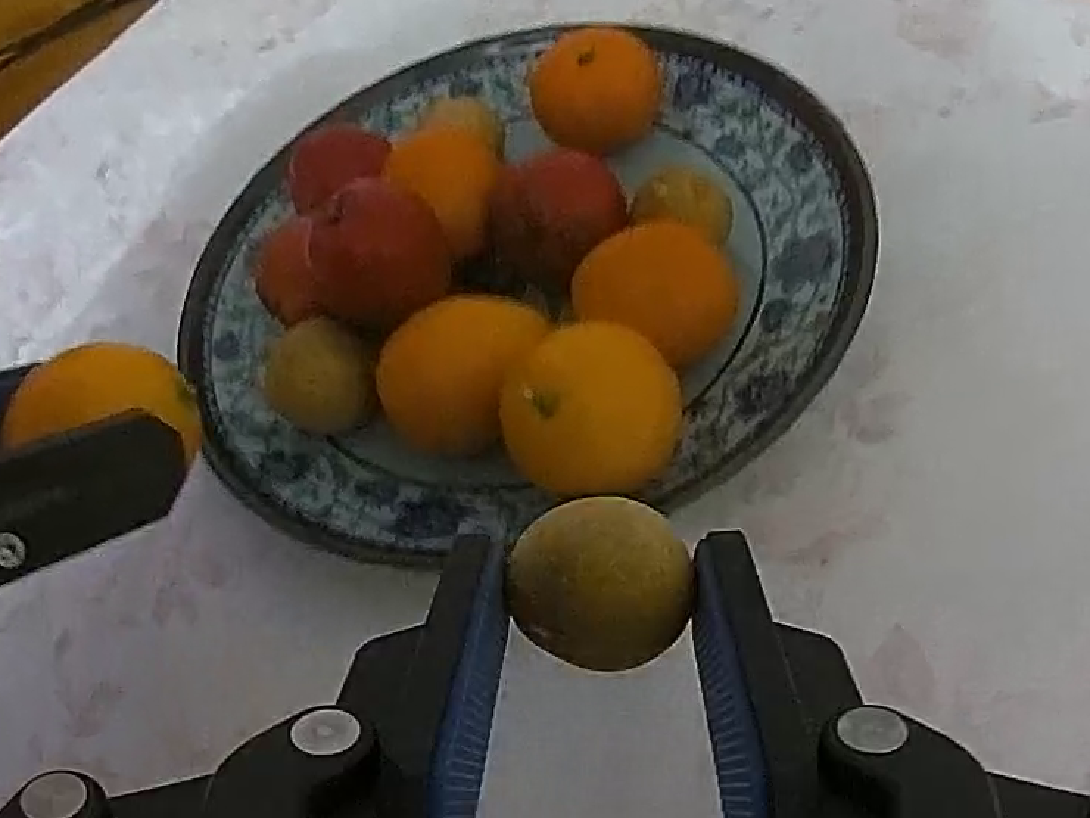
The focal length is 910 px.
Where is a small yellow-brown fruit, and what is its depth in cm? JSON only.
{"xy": [600, 584], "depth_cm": 11.1}
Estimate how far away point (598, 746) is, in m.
0.156
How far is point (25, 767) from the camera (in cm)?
16.7
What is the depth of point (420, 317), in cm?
18.5
